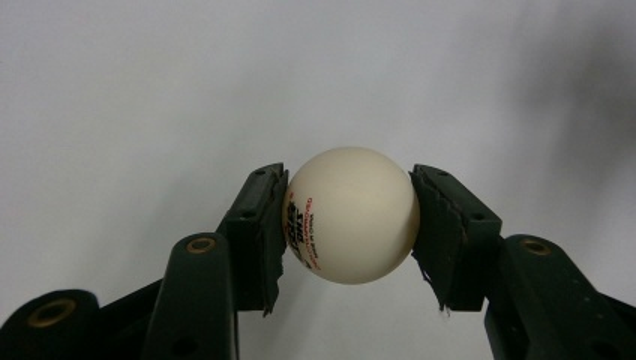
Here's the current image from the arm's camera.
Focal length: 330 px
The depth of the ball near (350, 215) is 7.2 cm.
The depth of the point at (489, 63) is 21.5 cm.
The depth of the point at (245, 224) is 6.6 cm.
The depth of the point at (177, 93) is 19.6 cm.
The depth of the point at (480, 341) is 16.8 cm.
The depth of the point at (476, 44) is 21.8 cm.
